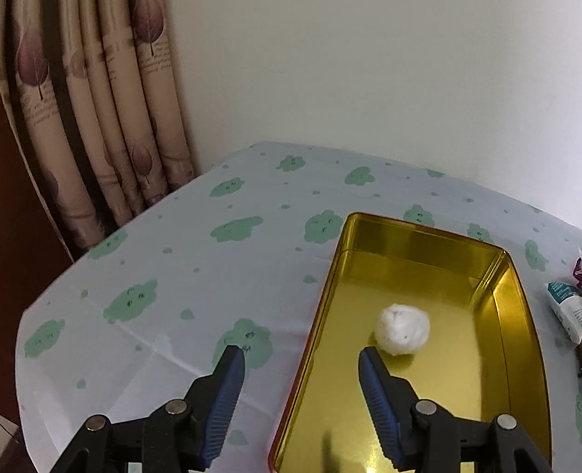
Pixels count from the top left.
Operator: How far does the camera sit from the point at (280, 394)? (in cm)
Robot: 17.9
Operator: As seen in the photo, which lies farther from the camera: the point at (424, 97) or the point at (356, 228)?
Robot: point at (424, 97)
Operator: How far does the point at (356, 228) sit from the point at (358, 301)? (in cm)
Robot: 7.1
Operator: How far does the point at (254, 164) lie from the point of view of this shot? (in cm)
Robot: 52.0
